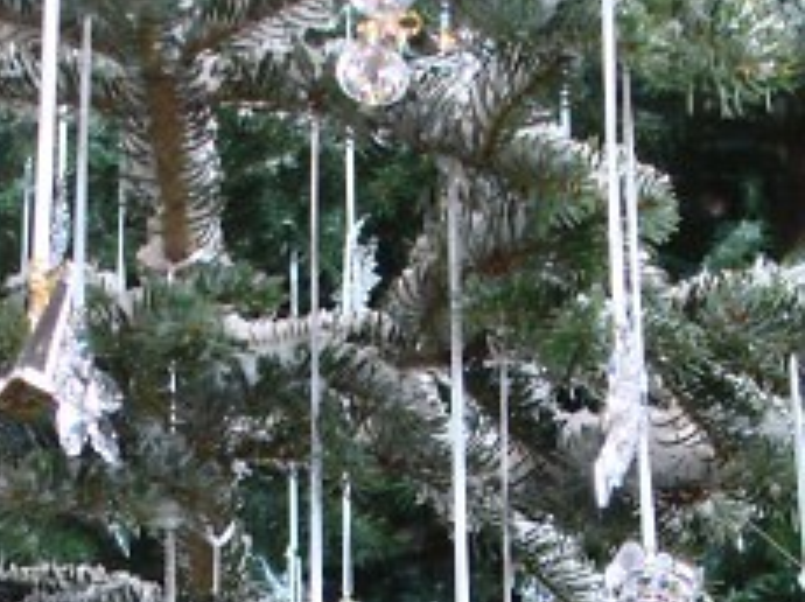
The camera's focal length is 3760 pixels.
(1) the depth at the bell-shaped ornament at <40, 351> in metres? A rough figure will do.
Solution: about 1.6 meters
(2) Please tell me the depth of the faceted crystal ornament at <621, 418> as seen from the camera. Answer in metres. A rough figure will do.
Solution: about 1.7 meters
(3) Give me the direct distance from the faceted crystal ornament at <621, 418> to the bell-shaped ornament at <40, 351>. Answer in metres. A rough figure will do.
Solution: about 0.3 meters
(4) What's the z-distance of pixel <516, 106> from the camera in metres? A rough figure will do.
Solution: about 1.8 meters
